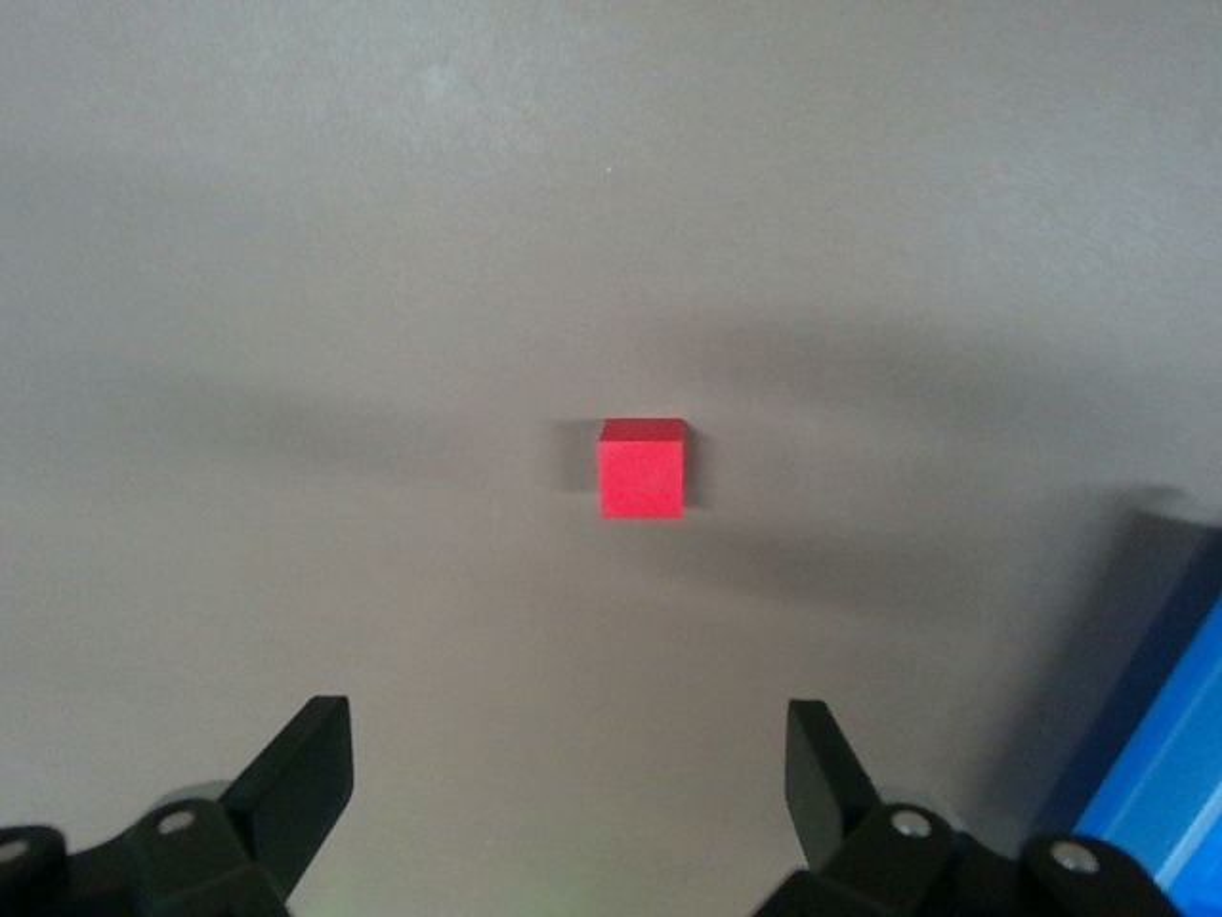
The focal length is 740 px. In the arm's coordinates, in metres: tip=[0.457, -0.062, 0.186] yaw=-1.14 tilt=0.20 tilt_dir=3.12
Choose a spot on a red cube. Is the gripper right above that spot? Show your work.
Red cube: at (638, 449)
Where the gripper would land: (623, 518)
Gap right in the image ≈ 0.007 m
Gap up in the image ≈ 0.030 m
Image right, in the arm's axes = (cos(yaw), sin(yaw)) = (cos(-1.14), sin(-1.14)) = (0.418, -0.909)
Image up, in the arm's axes = (-sin(yaw), cos(yaw)) = (0.909, 0.418)
Move = gap right * image right + gap up * image up = 0.007 * (0.418, -0.909) + 0.030 * (0.909, 0.418) = (0.030, 0.006) m
Target = tip + move = (0.457, -0.062) + (0.030, 0.006) = (0.487, -0.056) m
Distance to move = sqrt(0.030^2 + 0.006^2) = 0.031 m
Lined up (within 0.02 m)? 0.031 >= 0.02, so no
